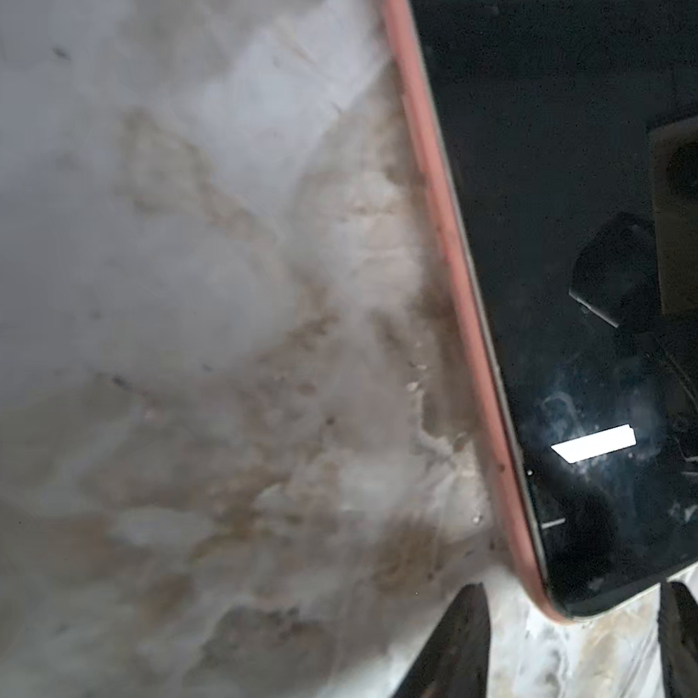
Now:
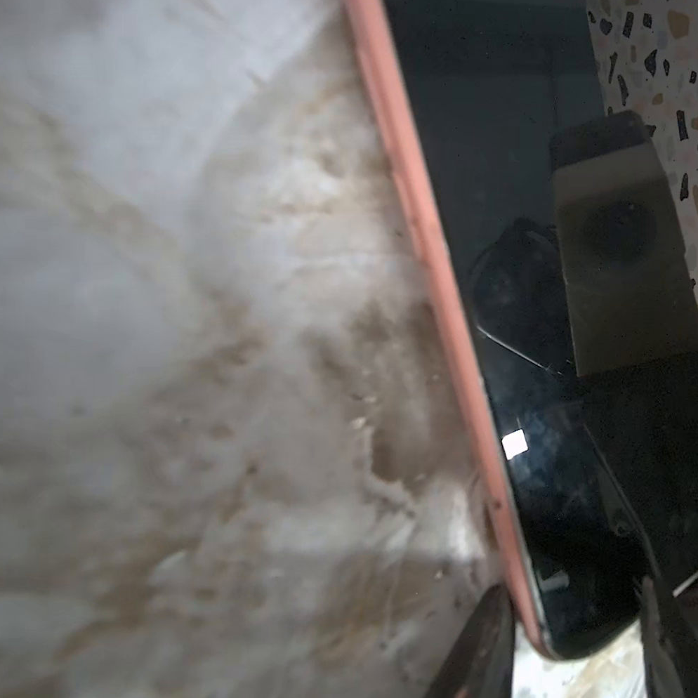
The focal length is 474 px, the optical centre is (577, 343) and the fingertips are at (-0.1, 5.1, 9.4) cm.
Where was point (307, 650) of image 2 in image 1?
[370, 574]
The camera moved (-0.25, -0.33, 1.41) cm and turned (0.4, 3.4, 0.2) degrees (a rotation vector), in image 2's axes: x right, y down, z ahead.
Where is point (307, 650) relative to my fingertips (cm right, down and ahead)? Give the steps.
In image 1: (370, 574)
Lens distortion: small
Without the rotation = (370, 574) rotated by (-0.4, -3.4, -0.2) degrees = (336, 586)
Shift in y = 586 − 650 = -64 px
Pixels from centre = 586 − 343 = 243 px
Depth = (focal length × move down − pixels from centre × move ahead) ÷ shift = (474 × (-0.33) − 243 × 1.41) ÷ (-64) = (-156.42 − 342.63) ÷ (-64) = -499.05 ÷ (-64) = 7.8 cm
Right of the camera ≈ -4.5 cm
Down from the camera ≈ 4.7 cm
Offset = (right, down, depth) − fingertips = (-4.5, 4.7, 7.8) − (-0.1, 5.1, 9.4) = (-4.4, -0.4, -1.6) cm
Between the fingers? maybe
